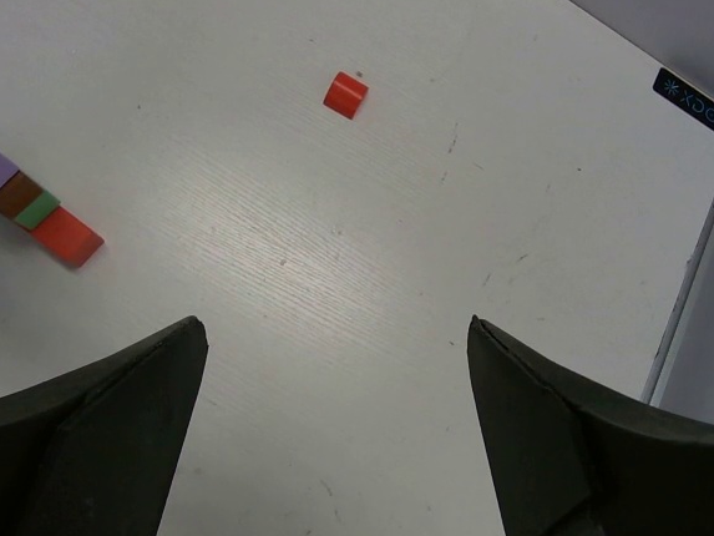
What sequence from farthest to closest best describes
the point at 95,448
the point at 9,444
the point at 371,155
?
the point at 371,155, the point at 95,448, the point at 9,444

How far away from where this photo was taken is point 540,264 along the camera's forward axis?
0.467 metres

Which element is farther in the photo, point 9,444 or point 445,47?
point 445,47

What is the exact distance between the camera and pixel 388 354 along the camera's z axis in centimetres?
42.4

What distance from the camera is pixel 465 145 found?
1.560 feet

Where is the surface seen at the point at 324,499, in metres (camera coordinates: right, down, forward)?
(-0.026, 0.188, 0.393)

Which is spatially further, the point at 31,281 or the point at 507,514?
the point at 31,281

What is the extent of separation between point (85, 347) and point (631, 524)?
404mm

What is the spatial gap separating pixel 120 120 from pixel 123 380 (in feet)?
1.273

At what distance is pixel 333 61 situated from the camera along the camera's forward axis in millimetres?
465

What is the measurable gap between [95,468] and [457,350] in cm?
37.9

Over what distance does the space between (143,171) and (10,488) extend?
39.0 centimetres

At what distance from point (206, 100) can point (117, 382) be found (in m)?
0.393

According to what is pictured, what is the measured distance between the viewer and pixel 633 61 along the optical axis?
532 millimetres

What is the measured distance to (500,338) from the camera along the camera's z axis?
123 mm

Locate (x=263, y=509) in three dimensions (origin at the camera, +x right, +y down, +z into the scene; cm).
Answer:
(-7.4, 19.1, 38.3)

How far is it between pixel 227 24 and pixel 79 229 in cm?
23.2

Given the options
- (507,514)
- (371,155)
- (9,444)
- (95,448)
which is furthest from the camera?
(371,155)

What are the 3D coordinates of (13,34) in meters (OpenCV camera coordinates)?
(-0.293, -0.199, 0.414)

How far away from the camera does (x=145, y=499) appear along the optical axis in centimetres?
10.6

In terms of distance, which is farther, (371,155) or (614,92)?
(614,92)

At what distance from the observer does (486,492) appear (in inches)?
16.45

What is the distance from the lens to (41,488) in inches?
2.79
